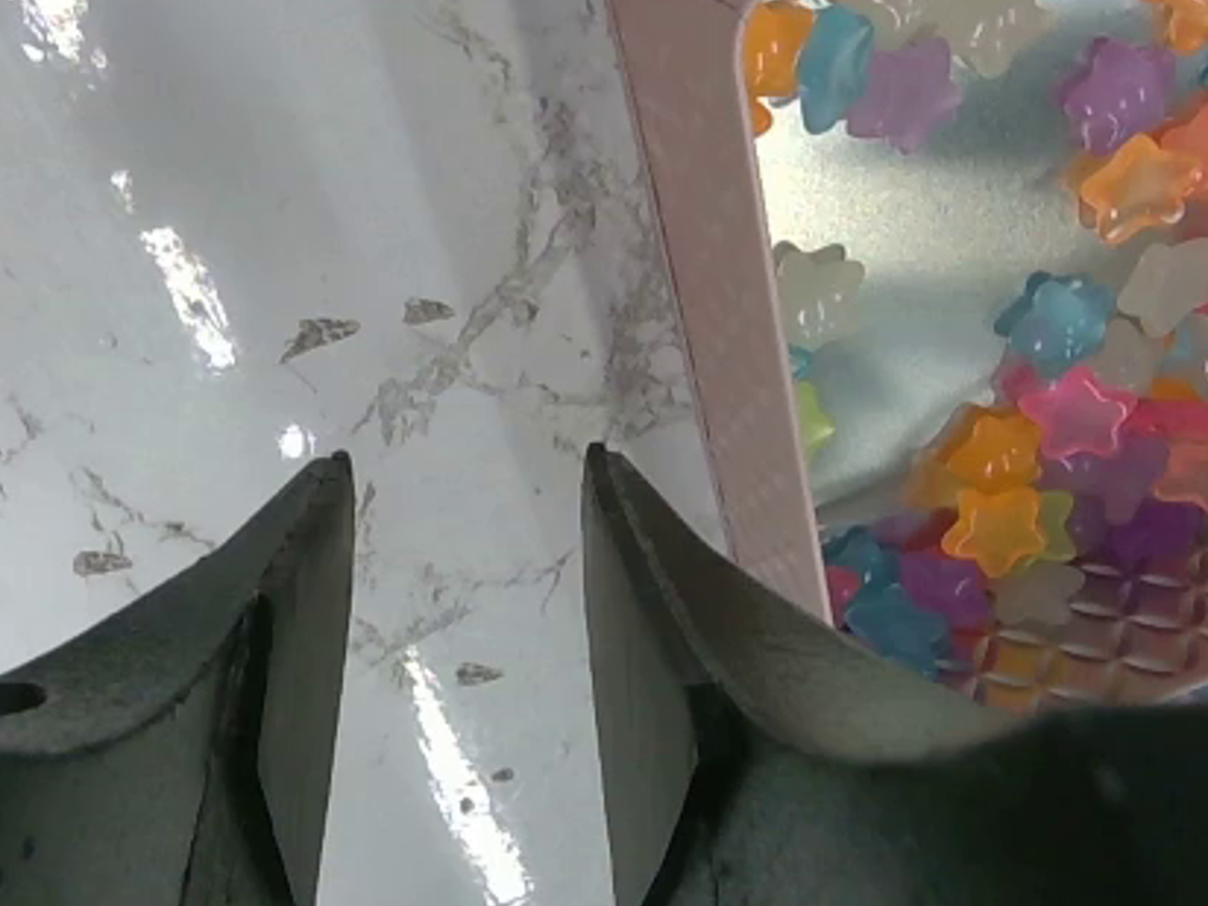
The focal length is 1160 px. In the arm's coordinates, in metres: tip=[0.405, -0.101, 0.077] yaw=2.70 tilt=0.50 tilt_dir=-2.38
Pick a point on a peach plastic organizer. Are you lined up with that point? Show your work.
Peach plastic organizer: at (1147, 637)
Spot straight below the gripper: (398, 292)
Offset right in the image: about 0.154 m
Offset up in the image: about -0.081 m
Image right, in the arm's axes = (cos(yaw), sin(yaw)) = (cos(2.70), sin(2.70)) = (-0.904, 0.427)
Image up, in the arm's axes = (-sin(yaw), cos(yaw)) = (-0.427, -0.904)
Move = offset right * image right + offset up * image up = 0.154 * (-0.904, 0.427) + (-0.081) * (-0.427, -0.904) = (-0.105, 0.139) m
New position = tip + move = (0.405, -0.101) + (-0.105, 0.139) = (0.300, 0.038) m
Distance to move = sqrt((-0.105)^2 + 0.139^2) = 0.174 m
Lined up (within 0.02 m)? 0.174 >= 0.02, so no
